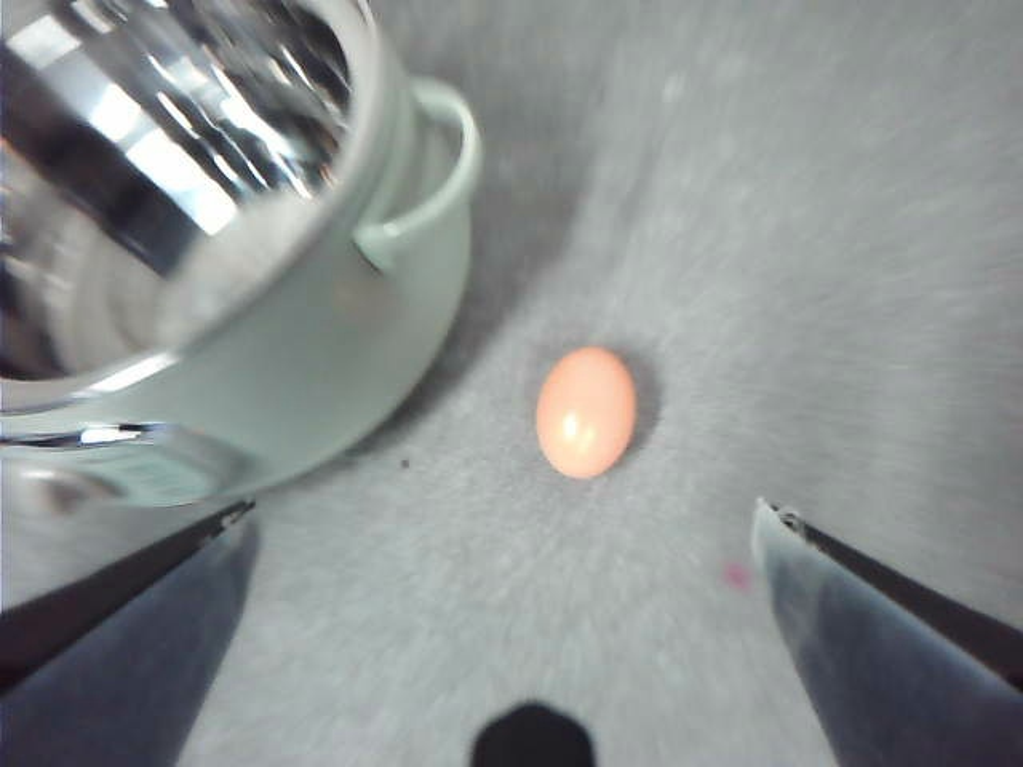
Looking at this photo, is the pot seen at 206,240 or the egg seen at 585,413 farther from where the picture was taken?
pot
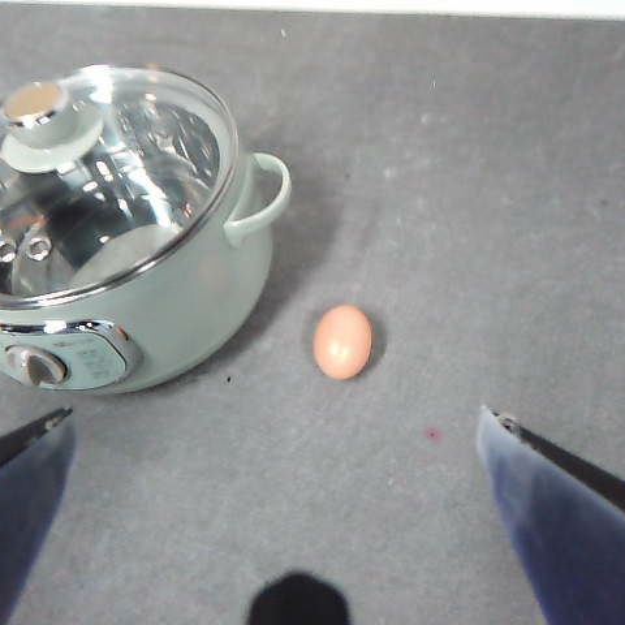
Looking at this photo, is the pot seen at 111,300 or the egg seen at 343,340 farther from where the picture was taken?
egg
